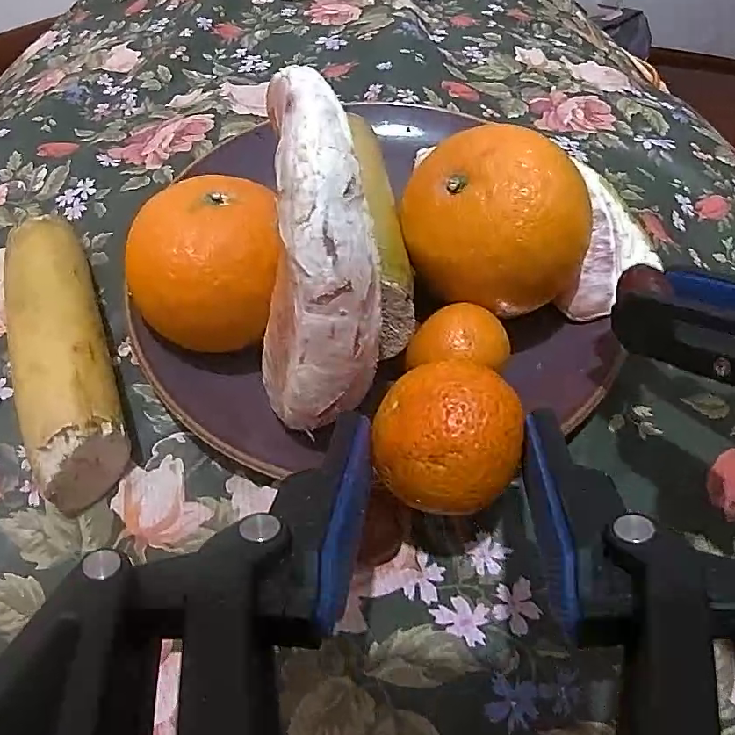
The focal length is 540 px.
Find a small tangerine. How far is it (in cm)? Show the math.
Location: (457, 335)
Endpoints: (413, 336), (507, 338)
Apparent size = sqrt((507 - 413)^2 + (338 - 336)^2) = 94 px
True size: about 2.8 cm
Depth = focal length * true size / apparent size = 540 * 2.8 / 94 = 16.1 cm
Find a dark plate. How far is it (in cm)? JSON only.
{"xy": [562, 369], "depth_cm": 17.9}
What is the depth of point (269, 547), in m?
0.072
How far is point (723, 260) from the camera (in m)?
0.265
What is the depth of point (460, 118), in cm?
25.9
